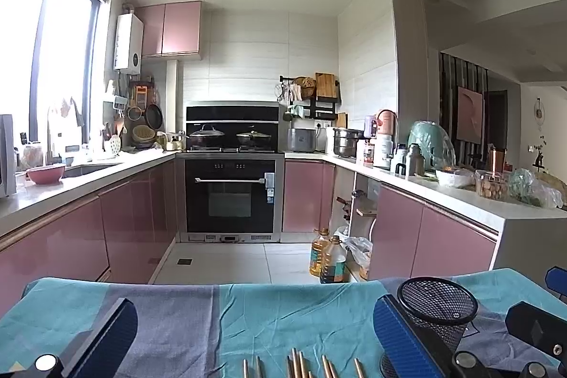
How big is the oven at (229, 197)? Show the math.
True span: about 86.2 cm
Endpoints: (178, 197), (282, 197)
Span in the image = 282 - 178 = 104 px
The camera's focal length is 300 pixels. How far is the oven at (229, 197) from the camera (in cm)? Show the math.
Distance = focal length * true span / span in the image = 300 * 86.2 / 104 = 248.7 cm
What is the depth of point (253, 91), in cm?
266.5
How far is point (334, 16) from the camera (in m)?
2.440
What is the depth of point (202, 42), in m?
2.511
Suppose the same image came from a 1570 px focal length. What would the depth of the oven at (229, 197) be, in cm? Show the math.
Distance = focal length * true span / span in the image = 1570 * 86.2 / 104 = 1301.3 cm
